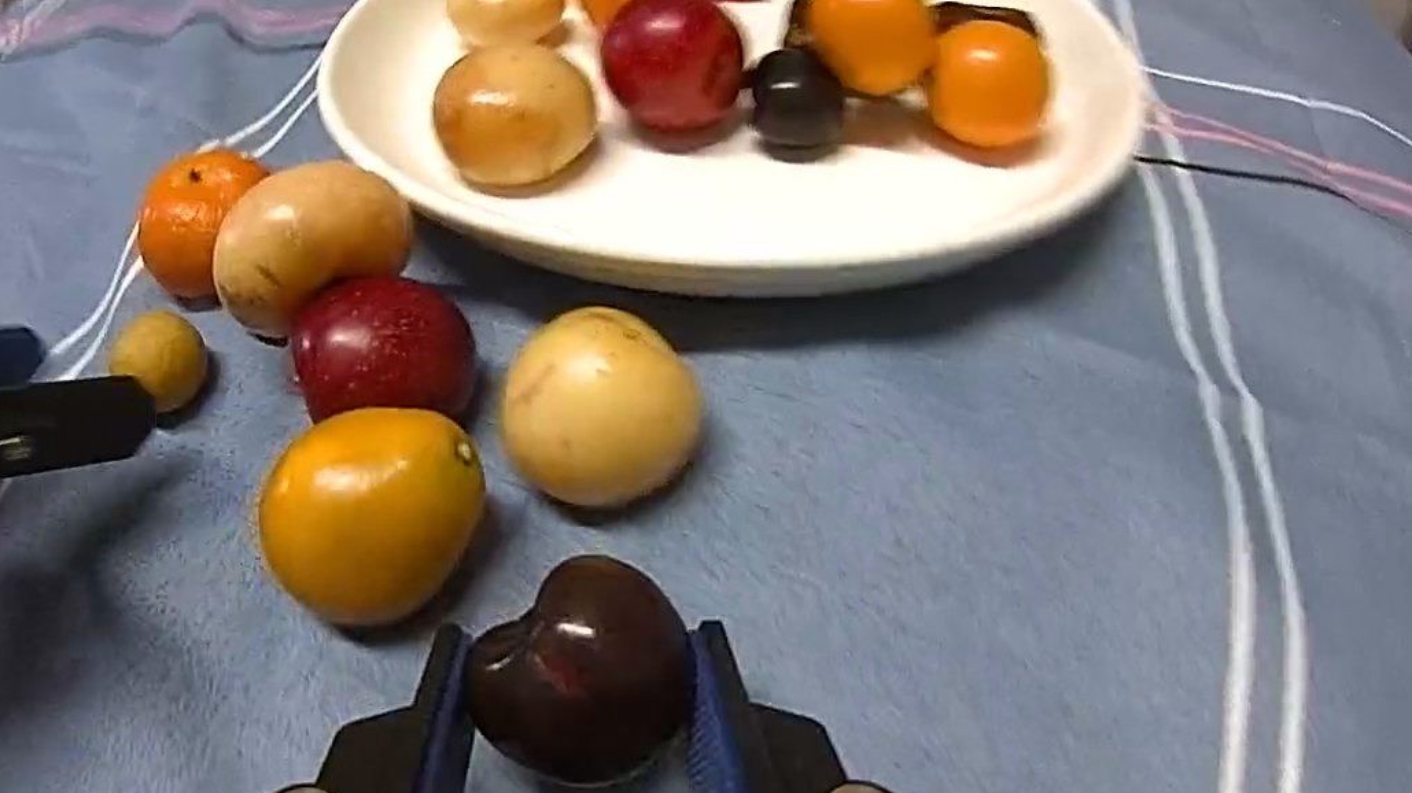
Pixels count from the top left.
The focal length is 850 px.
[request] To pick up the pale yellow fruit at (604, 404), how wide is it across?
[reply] Just about 37 mm.
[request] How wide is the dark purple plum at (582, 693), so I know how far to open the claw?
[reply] About 30 mm.
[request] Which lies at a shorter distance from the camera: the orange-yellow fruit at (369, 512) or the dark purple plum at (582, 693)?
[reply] The closer one is the dark purple plum.
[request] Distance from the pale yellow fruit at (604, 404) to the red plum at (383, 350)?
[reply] About 46 mm apart.
